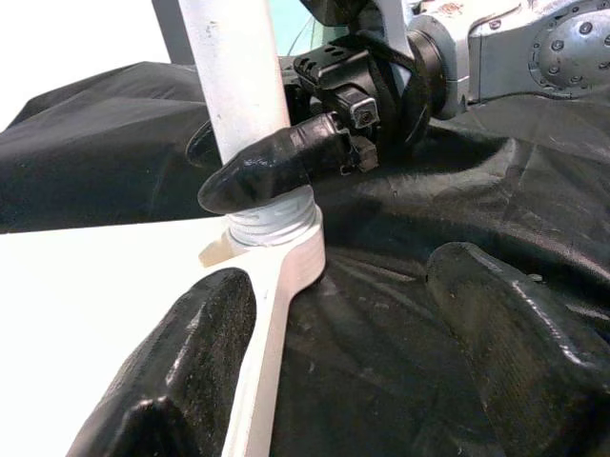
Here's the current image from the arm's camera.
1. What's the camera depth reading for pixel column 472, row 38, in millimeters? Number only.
197
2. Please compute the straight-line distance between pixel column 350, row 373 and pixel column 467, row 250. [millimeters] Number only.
127
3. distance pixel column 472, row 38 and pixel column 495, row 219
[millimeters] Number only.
117
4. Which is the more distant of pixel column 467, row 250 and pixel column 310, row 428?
pixel column 310, row 428
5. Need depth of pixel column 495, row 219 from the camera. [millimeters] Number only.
259
